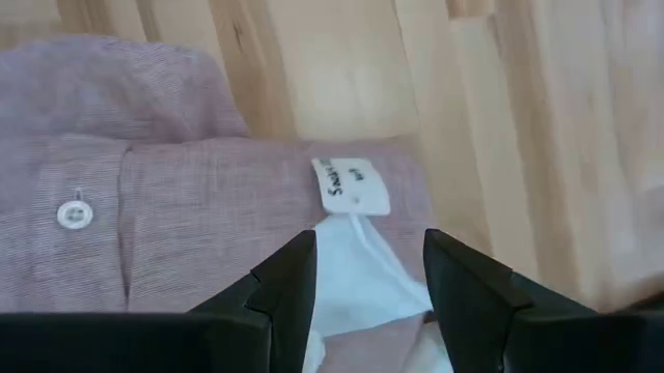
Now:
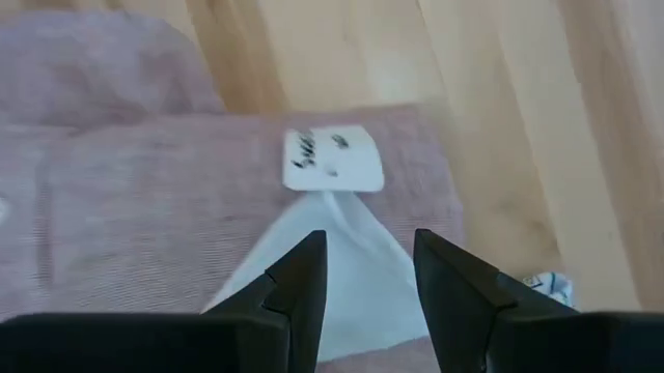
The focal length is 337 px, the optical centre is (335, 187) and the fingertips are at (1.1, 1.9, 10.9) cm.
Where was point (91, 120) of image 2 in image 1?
[143, 136]
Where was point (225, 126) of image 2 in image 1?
[261, 152]
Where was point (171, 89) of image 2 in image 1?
[206, 113]
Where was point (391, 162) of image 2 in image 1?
[390, 191]
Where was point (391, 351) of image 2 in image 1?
[376, 329]
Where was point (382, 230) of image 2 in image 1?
[383, 244]
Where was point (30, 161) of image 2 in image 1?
[104, 170]
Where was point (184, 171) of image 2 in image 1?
[234, 189]
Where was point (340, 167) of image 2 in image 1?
[360, 195]
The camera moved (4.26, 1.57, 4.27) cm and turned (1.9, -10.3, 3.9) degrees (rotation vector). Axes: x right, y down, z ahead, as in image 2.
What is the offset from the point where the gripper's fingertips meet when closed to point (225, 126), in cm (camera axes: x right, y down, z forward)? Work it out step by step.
In image 1: (261, 152)
Lens distortion: small
Corrected for the turn = (261, 152) rotated by (-1.9, 10.3, -3.9) degrees = (321, 167)
Parallax in x = 321 - 225 = 96 px
Pixels from centre = 321 - 335 = -14 px
Depth = (focal length × move right - pixels from centre × move ahead) / parallax = (337 × 4.26 - (-14) × 4.27) / 96 = (1435.62 - (-59.78)) / 96 = 1495.4 / 96 = 15.6 cm
Right of the camera = (x - centre x) × depth / focal length = (225 - 335) × 15.6 / 337 = -5.1 cm
Down from the camera = (y - centre y) × depth / focal length = (126 - 187) × 15.6 / 337 = -2.8 cm
Offset = (right, down, depth) - fingertips = (-5.1, -2.8, 15.6) - (1.1, 1.9, 10.9) = (-6.2, -4.7, 4.7) cm
Between the fingers? no
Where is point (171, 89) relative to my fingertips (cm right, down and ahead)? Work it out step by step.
In image 1: (206, 113)
Lens distortion: small
Corrected for the turn = (206, 113) rotated by (-1.9, 10.3, -3.9) degrees = (268, 135)
Parallax in x = 268 - 171 = 97 px
Pixels from centre = 268 - 335 = -67 px
Depth = (focal length × move right - pixels from centre × move ahead) / parallax = (337 × 4.26 - (-67) × 4.27) / 97 = (1435.62 - (-286.09)) / 97 = 1721.71 / 97 = 17.7 cm
Right of the camera = (x - centre x) × depth / focal length = (171 - 335) × 17.7 / 337 = -8.6 cm
Down from the camera = (y - centre y) × depth / focal length = (89 - 187) × 17.7 / 337 = -5.1 cm
Offset = (right, down, depth) - fingertips = (-8.6, -5.1, 17.7) - (1.1, 1.9, 10.9) = (-9.7, -7.0, 6.8) cm
Between the fingers? no
